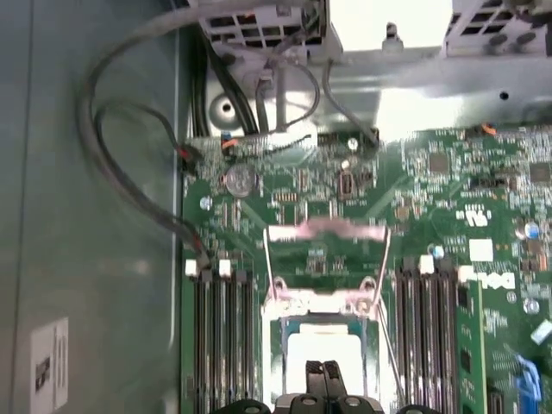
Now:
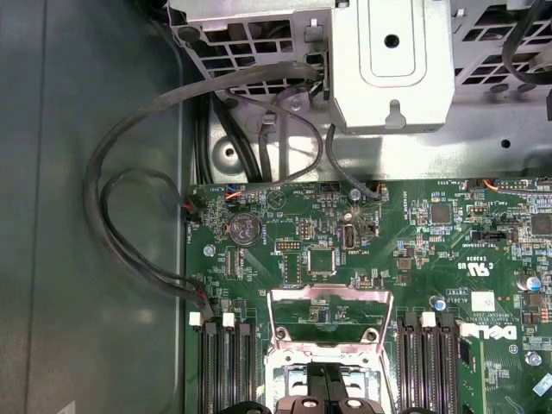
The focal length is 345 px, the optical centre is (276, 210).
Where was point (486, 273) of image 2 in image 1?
[485, 222]
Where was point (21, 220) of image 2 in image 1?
[12, 117]
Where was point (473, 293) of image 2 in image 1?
[471, 241]
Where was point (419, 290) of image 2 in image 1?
[417, 239]
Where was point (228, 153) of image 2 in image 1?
[225, 109]
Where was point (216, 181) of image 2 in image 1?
[212, 136]
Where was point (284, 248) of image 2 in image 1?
[281, 200]
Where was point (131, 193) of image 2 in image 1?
[126, 129]
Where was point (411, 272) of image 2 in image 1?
[409, 221]
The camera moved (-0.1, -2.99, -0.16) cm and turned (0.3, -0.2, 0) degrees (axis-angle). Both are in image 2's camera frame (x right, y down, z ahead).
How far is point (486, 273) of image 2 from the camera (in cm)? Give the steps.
Match in image 1: (485, 222)
Lens distortion: small
Without the rotation = (485, 222) rotated by (-0.3, 0.2, 0) degrees = (487, 224)
Disparity in y = 224 - 273 = -49 px
Pixels from centre = 224 - 210 = 14 px
Depth = (focal length * move down - pixels from centre * move ahead) / disparity = (345 * (-2.99) - 14 * (-0.16)) / (-49) = (-1031.55 - (-2.24)) / (-49) = -1029.31 / (-49) = 21.0 cm
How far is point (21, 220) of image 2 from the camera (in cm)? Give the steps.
Match in image 1: (12, 117)
Lens distortion: small
Without the rotation = (12, 117) rotated by (-0.3, 0.2, 0) degrees = (14, 119)
Disparity in y = 119 - 220 = -101 px
Pixels from centre = 119 - 210 = -91 px
Depth = (focal length * move down - pixels from centre * move ahead) / disparity = (345 * (-2.99) - (-91) * (-0.16)) / (-101) = (-1031.55 - 14.56) / (-101) = -1046.11 / (-101) = 10.4 cm
